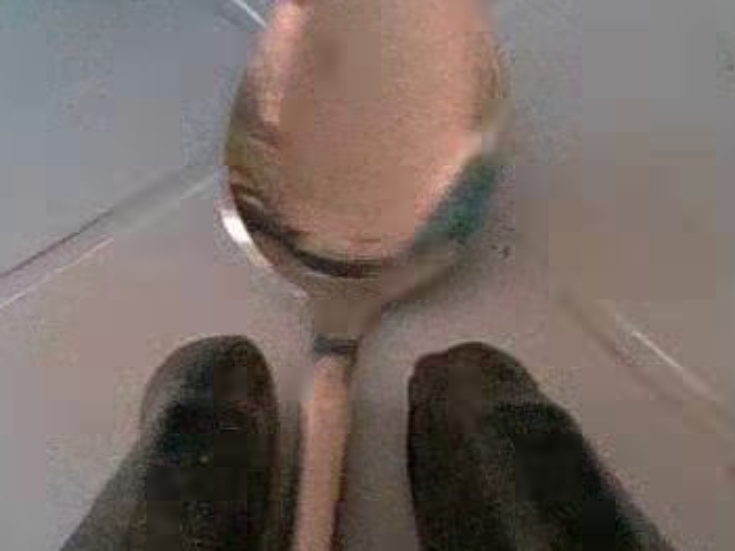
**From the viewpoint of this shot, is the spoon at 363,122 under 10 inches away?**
Yes.

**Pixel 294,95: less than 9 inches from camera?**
Yes.

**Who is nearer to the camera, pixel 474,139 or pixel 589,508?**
Pixel 589,508.

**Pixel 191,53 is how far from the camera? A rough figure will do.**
6 inches.

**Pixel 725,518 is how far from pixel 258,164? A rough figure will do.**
3 inches.

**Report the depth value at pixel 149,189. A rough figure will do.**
5 inches.

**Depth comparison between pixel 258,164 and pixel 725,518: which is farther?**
Pixel 258,164.

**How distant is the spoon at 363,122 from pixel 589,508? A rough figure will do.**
3 inches.

